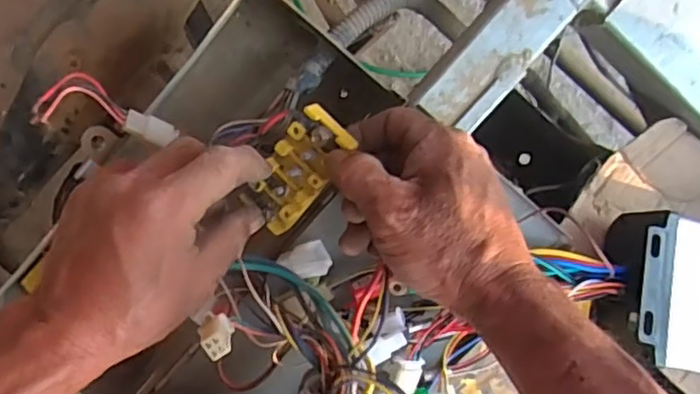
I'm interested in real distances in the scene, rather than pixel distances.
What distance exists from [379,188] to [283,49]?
19.3 cm

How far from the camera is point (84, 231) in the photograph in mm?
307

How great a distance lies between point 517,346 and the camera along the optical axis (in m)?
0.298

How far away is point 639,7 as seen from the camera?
388 millimetres

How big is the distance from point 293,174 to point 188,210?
0.090 m

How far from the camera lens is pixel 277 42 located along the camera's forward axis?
1.531 feet

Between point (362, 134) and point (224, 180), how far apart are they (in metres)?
0.090

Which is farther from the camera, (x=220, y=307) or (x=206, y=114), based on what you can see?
(x=206, y=114)

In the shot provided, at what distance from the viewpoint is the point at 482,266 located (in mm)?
309

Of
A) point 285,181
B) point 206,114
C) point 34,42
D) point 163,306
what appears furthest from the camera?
point 34,42

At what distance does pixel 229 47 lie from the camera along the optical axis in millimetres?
460

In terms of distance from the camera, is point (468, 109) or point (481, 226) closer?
point (481, 226)

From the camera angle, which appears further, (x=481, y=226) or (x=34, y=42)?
(x=34, y=42)

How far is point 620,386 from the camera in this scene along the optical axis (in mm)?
271

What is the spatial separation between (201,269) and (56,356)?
7.9 cm

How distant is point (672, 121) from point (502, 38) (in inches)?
5.37

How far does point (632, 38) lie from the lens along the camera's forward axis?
393 millimetres

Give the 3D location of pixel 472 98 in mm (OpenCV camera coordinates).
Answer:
(75, -62, 395)

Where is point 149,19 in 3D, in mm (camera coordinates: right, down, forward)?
(-184, -162, 559)

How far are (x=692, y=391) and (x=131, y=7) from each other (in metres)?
0.534

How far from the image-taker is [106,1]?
54.4cm

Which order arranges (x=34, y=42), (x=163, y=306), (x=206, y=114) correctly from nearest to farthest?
(x=163, y=306) → (x=206, y=114) → (x=34, y=42)

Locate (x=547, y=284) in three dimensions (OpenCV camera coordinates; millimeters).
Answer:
(92, 41, 308)
